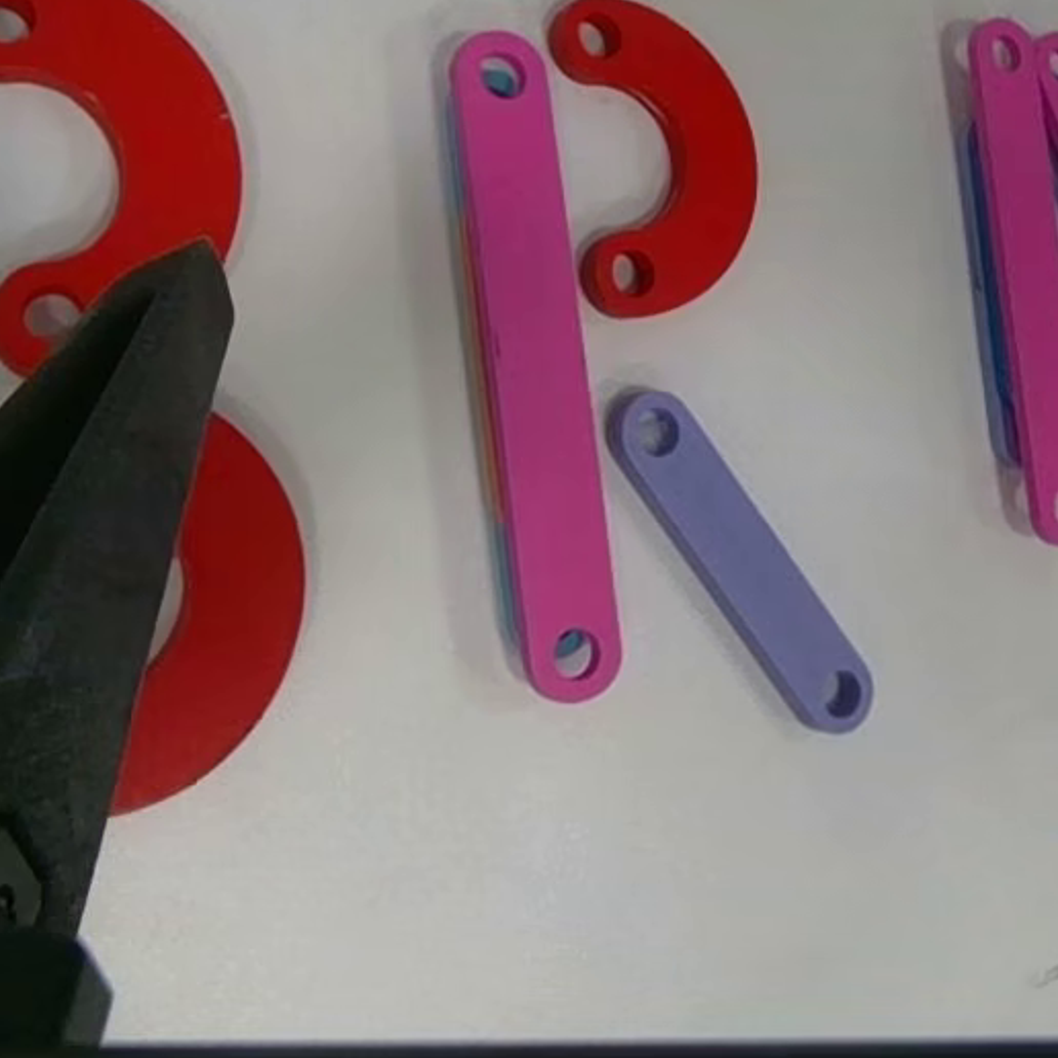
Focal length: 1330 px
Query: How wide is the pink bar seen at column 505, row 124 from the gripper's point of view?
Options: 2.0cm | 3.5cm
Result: 2.0cm
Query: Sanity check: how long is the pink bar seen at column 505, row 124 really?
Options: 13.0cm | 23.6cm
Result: 13.0cm
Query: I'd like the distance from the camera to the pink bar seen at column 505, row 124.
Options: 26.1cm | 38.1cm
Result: 26.1cm
